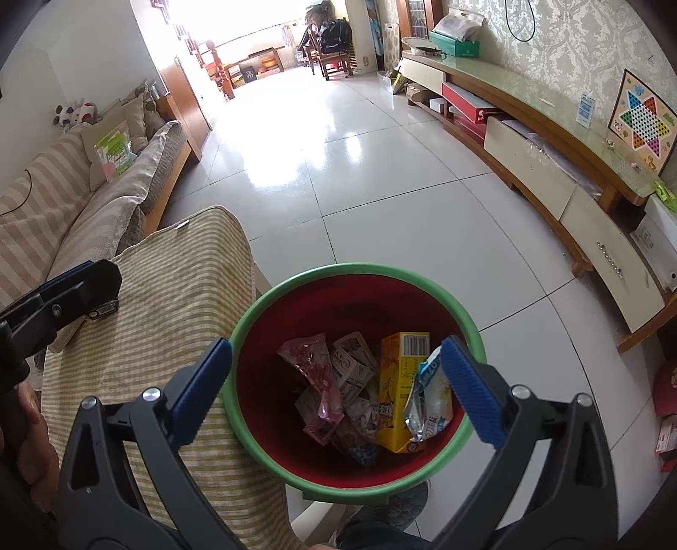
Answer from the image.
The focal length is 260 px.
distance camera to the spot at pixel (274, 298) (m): 0.270
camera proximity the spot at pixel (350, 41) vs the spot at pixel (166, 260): spot at pixel (166, 260)
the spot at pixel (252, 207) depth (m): 1.101
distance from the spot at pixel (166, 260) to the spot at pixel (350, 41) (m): 2.842
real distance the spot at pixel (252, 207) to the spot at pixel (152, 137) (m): 0.861
